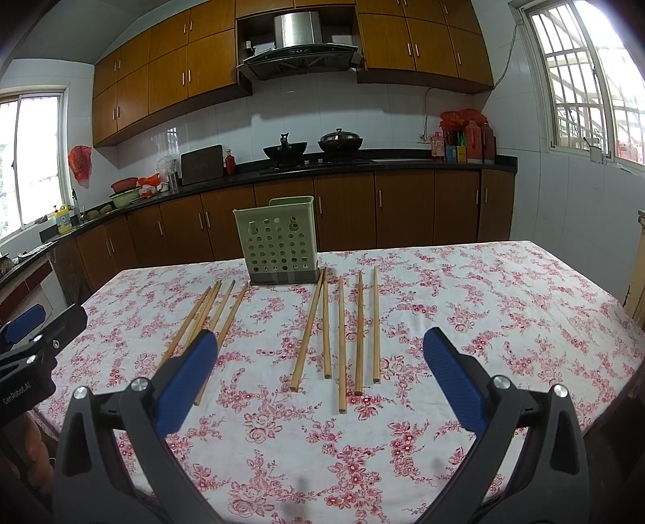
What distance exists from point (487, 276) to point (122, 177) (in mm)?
3012

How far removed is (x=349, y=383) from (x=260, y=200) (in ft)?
4.668

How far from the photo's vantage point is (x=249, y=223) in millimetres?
393

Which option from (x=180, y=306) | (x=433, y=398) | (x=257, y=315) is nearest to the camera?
(x=433, y=398)

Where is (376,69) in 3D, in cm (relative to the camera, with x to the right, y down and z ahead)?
(38.7, -135.8, 131.1)

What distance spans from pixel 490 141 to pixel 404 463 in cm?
218.2

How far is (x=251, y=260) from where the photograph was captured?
0.428m

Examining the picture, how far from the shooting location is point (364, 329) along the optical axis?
0.311m

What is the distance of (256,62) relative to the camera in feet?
4.030

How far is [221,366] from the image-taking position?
264 mm

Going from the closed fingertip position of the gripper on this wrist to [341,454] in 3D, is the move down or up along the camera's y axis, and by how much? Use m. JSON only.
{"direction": "down", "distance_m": 0.123}

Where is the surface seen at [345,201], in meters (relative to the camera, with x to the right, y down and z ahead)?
(0.147, -0.380, 1.503)

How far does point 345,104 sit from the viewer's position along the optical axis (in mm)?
1722

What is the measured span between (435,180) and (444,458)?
5.273 ft

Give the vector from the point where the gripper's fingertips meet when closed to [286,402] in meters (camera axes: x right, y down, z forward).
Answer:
(-0.035, 0.102, 0.087)

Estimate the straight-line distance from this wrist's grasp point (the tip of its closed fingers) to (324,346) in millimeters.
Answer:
170

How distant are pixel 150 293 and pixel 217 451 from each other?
40.4cm

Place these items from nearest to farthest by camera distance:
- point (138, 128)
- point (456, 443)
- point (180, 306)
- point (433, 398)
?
point (456, 443) < point (433, 398) < point (180, 306) < point (138, 128)

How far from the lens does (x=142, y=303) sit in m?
0.405

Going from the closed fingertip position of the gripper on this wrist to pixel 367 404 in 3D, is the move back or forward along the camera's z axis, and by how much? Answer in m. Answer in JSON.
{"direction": "forward", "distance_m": 0.078}

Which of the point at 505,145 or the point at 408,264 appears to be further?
the point at 505,145

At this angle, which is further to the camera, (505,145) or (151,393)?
(505,145)

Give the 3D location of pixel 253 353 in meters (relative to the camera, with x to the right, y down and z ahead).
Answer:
(-0.084, 0.111, 0.284)

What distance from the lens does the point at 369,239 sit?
5.274 ft

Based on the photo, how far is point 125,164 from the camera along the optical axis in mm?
1840

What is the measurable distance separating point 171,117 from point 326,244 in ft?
6.030

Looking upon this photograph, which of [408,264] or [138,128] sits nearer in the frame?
[408,264]
